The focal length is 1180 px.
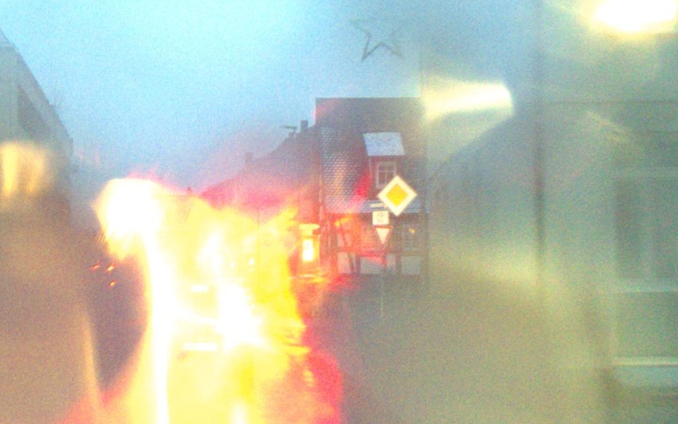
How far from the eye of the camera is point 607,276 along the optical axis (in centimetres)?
1413

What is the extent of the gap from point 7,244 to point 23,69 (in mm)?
7629

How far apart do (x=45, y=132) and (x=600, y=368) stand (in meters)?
58.9

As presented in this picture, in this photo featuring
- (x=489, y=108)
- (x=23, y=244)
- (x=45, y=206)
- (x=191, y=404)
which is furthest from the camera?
(x=45, y=206)

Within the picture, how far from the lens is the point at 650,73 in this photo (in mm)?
14262

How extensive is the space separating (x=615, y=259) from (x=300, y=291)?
91.0ft

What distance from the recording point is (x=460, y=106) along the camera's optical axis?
59.5 feet

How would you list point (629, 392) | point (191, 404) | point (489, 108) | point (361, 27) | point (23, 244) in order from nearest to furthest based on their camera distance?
point (629, 392), point (489, 108), point (191, 404), point (361, 27), point (23, 244)

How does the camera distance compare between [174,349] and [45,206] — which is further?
[45,206]

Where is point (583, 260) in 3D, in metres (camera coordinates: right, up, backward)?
(2.88, -0.54, -14.15)

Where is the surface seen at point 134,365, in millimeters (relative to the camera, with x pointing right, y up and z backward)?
(-3049, -2182, -17442)

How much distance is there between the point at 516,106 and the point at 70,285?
2022 inches

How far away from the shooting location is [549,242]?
46.3ft

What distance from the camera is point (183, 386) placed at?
1733 cm

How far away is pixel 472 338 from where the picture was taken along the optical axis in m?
17.6

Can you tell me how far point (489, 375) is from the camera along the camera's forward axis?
15.3 meters

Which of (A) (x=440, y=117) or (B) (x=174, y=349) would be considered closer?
(B) (x=174, y=349)

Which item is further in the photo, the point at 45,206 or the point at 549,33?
the point at 45,206

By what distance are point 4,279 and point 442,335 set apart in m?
30.1

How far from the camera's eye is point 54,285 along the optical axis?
205 feet

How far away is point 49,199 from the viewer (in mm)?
68710

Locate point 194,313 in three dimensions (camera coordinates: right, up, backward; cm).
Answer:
(-215, -144, -1745)

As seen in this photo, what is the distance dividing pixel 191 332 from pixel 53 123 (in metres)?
53.8
